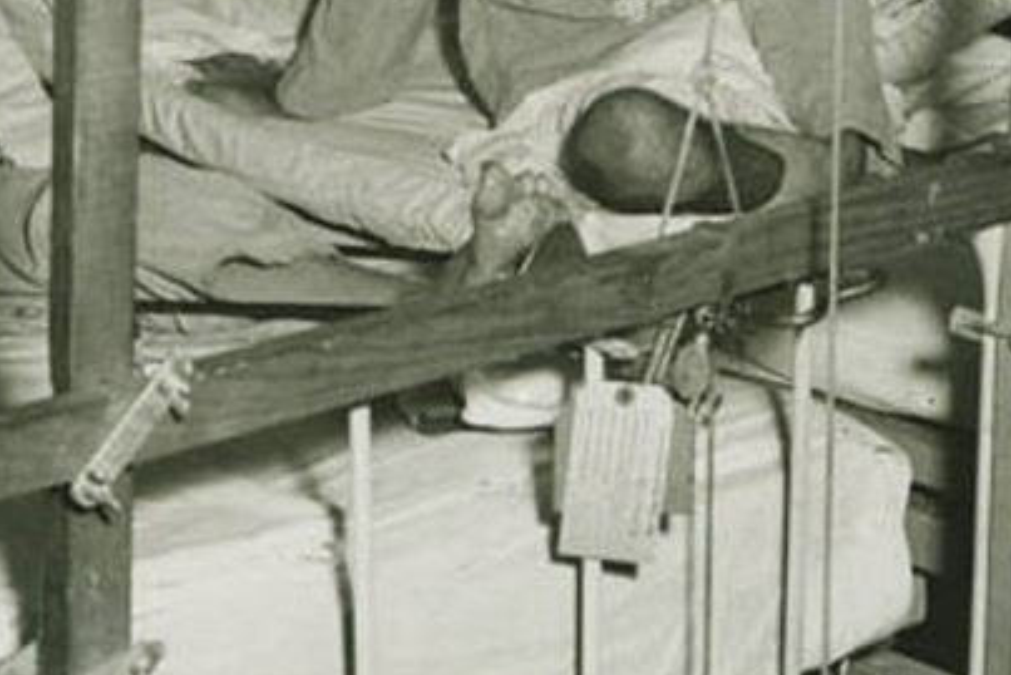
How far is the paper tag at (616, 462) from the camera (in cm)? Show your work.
Opposite edges: (621, 381), (604, 565)
Real size ~ 14.4 cm
Size in pixels = sqrt((621 - 604)**2 + (565 - 381)**2) = 185 px
Focal length ~ 3010 px
Distance = focal length * real size / size in pixels = 3010 * 14.4 / 185 = 234.3 cm
